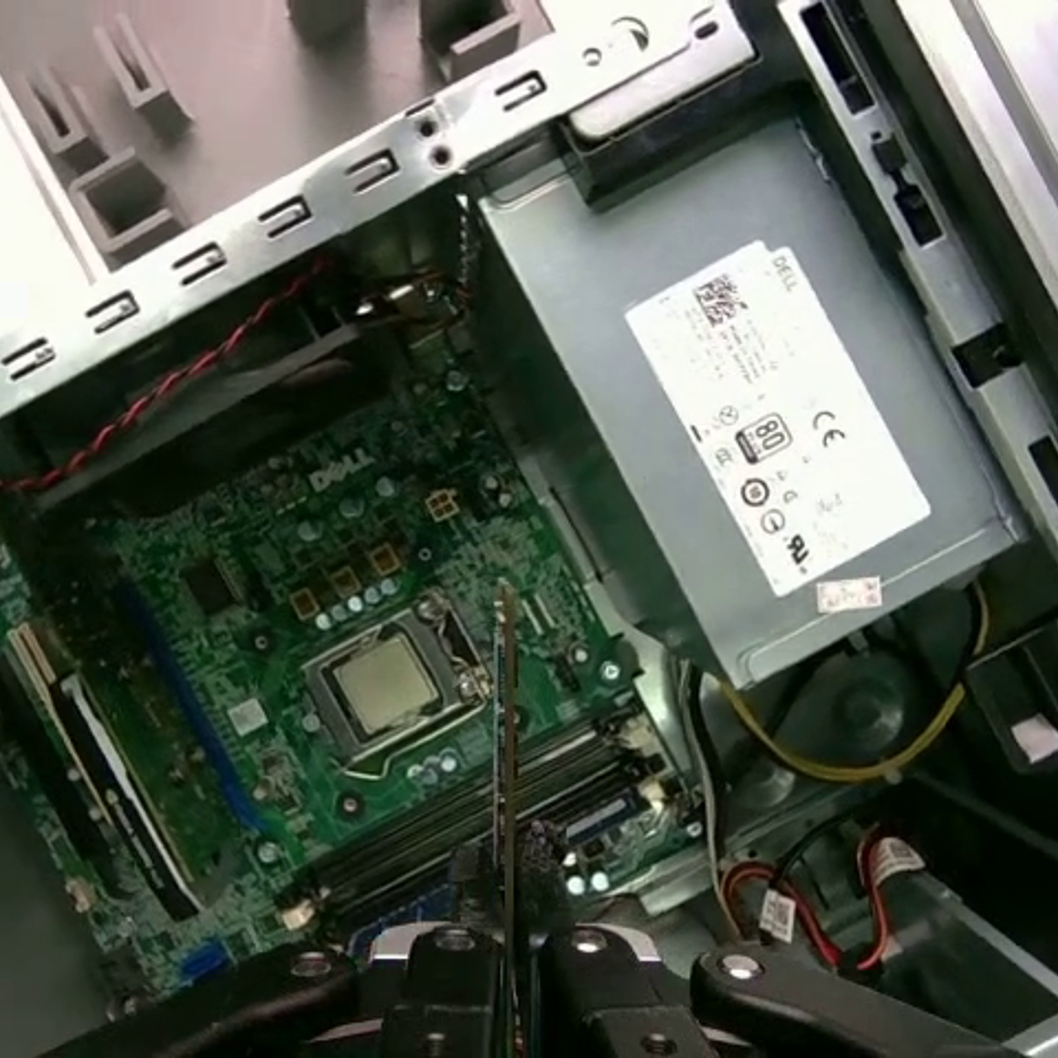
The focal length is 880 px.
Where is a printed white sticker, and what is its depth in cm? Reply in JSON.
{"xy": [757, 375], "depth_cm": 20.8}
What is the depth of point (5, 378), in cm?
19.4
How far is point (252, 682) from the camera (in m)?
0.353
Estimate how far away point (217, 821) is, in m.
0.321
